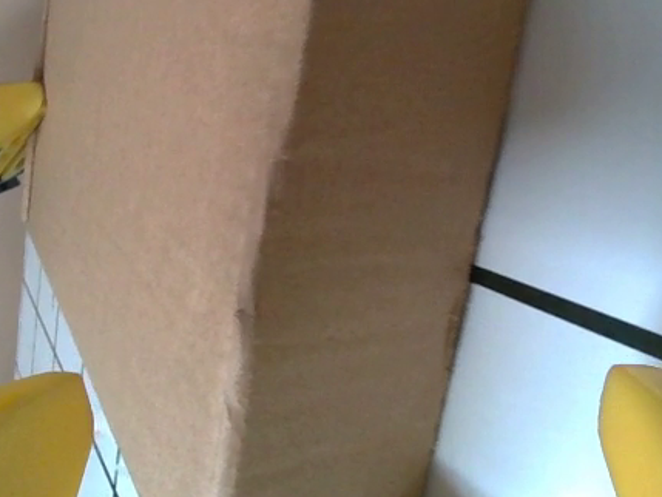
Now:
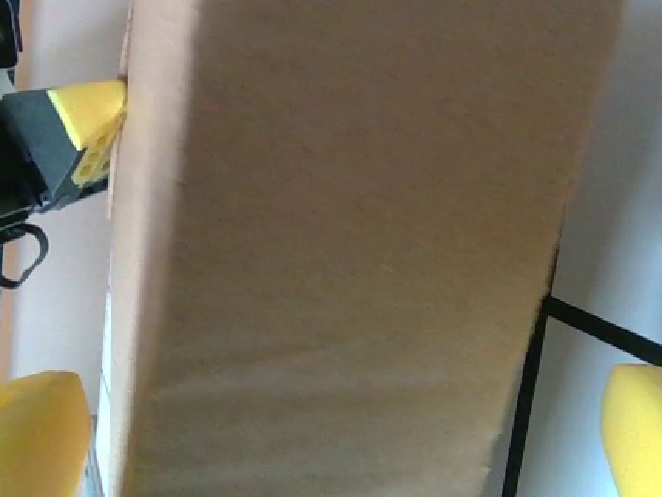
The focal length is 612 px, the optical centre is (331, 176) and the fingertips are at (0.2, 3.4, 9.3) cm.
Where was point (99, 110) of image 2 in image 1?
[16, 110]
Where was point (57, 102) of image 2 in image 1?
out of view
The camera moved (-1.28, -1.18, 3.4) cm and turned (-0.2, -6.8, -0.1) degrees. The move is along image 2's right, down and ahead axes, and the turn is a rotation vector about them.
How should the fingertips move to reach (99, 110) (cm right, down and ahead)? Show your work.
Match in image 1: (16, 110)
Lens distortion: small
Corrected for the turn = (16, 110) rotated by (0.2, 6.8, 0.1) degrees = (103, 111)
Disparity in x = 103 - 99 = 4 px, too small to triangulate
Depth ≈ 30.9 cm
Right of the camera = (x - centre x) * depth / focal length = (99 - 331) * 30.9 / 612 = -11.7 cm
Down from the camera = (y - centre y) * depth / focal length = (110 - 176) * 30.9 / 612 = -3.3 cm
Offset = (right, down, depth) - fingertips = (-11.7, -3.3, 30.9) - (0.2, 3.4, 9.3) = (-11.9, -6.7, 21.6) cm
Would the fingertips close on that exact spot? no
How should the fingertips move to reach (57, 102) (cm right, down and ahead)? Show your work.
Match in image 1: out of view, so can't triangulate
Depth ≈ 30.5 cm
Right of the camera = (x - centre x) * depth / focal length = (57 - 331) * 30.5 / 612 = -13.7 cm
Down from the camera = (y - centre y) * depth / focal length = (102 - 176) * 30.5 / 612 = -3.7 cm
Offset = (right, down, depth) - fingertips = (-13.7, -3.7, 30.5) - (0.2, 3.4, 9.3) = (-13.9, -7.1, 21.2) cm
Would the fingertips close on that exact spot? no
